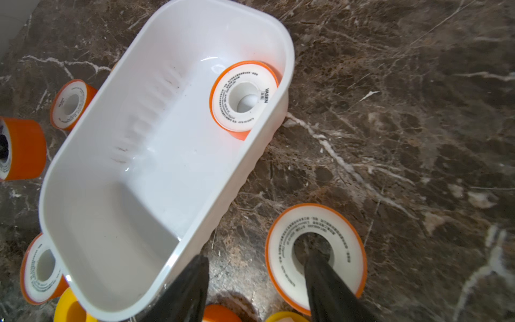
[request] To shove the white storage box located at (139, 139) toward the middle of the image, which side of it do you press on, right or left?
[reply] left
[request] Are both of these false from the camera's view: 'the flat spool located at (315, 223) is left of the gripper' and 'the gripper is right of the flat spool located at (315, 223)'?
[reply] yes
